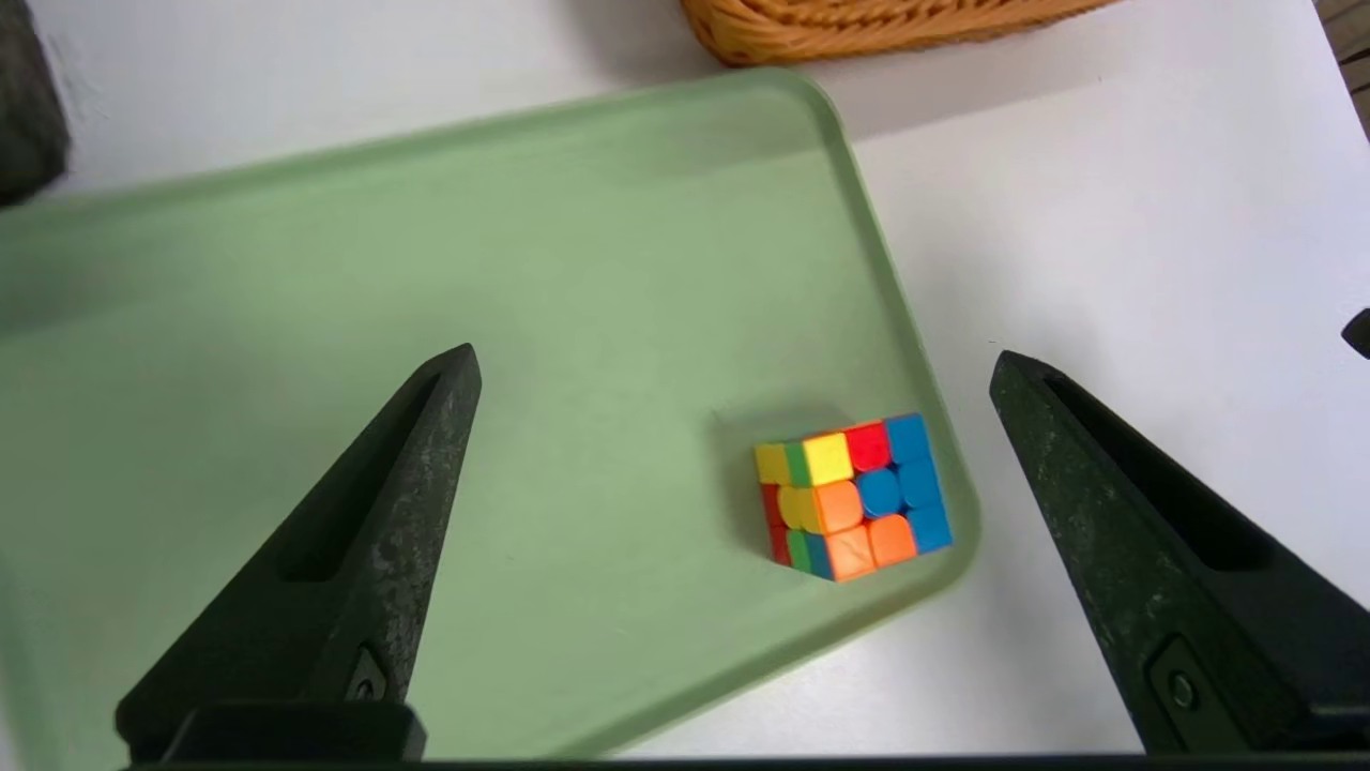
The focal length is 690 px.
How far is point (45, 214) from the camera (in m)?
0.250
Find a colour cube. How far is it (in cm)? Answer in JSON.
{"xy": [849, 480], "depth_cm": 27.1}
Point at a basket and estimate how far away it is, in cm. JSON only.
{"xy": [754, 30], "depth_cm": 25.7}
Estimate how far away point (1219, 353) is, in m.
0.409
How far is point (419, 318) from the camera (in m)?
0.289
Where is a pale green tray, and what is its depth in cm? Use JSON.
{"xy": [629, 237], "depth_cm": 31.9}
